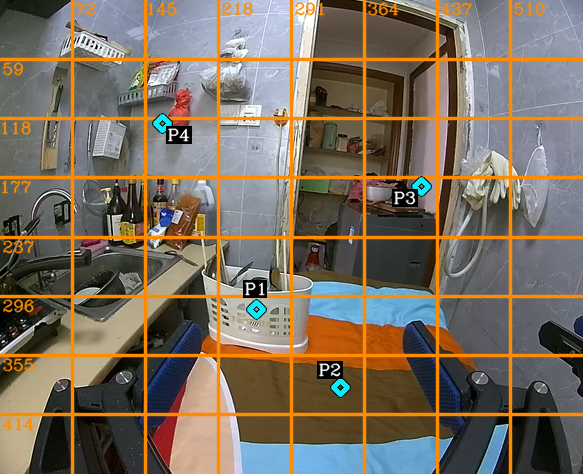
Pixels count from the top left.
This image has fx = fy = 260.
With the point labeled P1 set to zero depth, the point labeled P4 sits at 52.9 centimeters.
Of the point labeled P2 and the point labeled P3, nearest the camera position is the point labeled P2.
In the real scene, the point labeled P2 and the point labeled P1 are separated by 17.7 centimeters, point to point.
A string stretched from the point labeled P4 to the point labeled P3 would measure 164.1 centimeters.
